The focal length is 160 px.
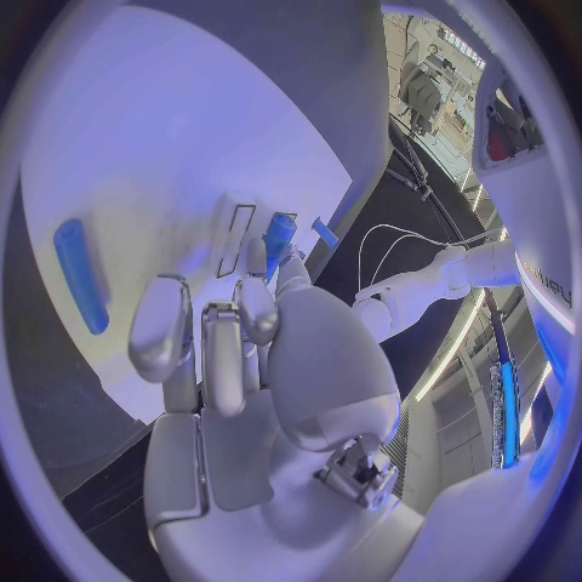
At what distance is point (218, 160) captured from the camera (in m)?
0.078

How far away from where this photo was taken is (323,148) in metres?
0.145

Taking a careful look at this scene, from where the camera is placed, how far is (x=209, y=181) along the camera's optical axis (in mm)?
81

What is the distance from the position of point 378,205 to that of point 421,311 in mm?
449

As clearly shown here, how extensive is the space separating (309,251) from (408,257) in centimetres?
58.8

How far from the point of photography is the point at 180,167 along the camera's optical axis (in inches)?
2.48

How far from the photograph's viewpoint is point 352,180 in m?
0.277

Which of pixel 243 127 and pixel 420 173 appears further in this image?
pixel 420 173

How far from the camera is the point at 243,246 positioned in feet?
0.425

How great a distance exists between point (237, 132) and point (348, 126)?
156 mm

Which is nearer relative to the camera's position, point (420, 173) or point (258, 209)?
point (258, 209)

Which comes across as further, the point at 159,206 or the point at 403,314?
the point at 403,314

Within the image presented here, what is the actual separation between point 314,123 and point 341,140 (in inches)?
2.71

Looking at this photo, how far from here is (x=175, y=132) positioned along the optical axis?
0.165 feet

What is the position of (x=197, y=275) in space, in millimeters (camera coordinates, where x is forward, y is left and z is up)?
(121, 71, 9)

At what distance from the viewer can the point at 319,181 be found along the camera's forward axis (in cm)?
18.4

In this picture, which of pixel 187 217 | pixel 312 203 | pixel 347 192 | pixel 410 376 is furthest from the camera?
pixel 410 376

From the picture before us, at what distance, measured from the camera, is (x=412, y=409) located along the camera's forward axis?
1.434 metres

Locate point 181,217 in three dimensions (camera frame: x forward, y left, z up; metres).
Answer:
(0.081, 0.061, 0.034)

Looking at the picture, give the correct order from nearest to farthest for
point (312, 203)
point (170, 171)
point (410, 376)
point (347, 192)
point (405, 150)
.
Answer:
point (170, 171) < point (312, 203) < point (347, 192) < point (405, 150) < point (410, 376)

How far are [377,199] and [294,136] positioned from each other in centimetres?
65.6

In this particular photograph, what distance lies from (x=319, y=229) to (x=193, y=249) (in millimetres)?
183

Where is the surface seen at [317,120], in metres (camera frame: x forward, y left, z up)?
(0.112, -0.028, 0.119)
